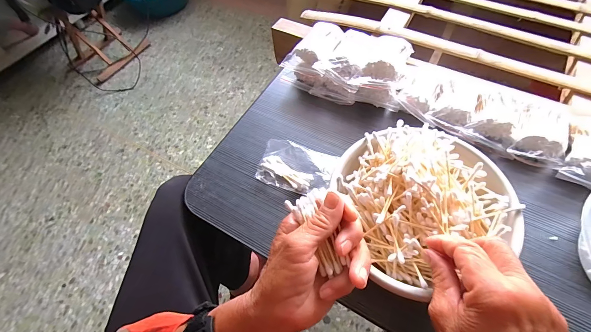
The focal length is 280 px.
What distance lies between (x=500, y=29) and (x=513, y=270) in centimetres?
59.2

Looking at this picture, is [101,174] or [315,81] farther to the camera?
[101,174]

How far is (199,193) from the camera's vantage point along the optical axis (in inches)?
15.71

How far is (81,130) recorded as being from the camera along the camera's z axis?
1156 millimetres

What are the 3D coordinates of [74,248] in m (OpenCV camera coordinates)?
(-0.695, 0.259, 0.890)

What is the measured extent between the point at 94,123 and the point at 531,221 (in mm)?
1401

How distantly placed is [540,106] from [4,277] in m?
1.36

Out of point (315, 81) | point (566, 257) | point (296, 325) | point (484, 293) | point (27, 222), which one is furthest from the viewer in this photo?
point (27, 222)

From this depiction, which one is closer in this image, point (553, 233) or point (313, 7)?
point (553, 233)

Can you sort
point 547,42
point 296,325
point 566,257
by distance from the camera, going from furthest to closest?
point 547,42 → point 566,257 → point 296,325

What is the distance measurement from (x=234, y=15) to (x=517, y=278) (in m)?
1.61

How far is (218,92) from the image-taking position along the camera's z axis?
3.927 feet

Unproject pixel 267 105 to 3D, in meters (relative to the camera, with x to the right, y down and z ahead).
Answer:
(-0.046, -0.102, 0.477)

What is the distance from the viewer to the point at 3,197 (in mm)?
1001

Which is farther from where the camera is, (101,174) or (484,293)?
(101,174)

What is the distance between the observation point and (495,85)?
41.1 cm

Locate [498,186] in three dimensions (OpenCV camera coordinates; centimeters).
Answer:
(21.6, 2.2, 30.2)

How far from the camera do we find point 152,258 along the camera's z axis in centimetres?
38.0

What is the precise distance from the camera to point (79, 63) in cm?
130.6

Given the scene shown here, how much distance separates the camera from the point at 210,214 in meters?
0.38

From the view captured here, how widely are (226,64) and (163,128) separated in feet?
1.36

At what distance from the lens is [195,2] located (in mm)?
1523

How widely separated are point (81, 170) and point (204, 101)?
519mm
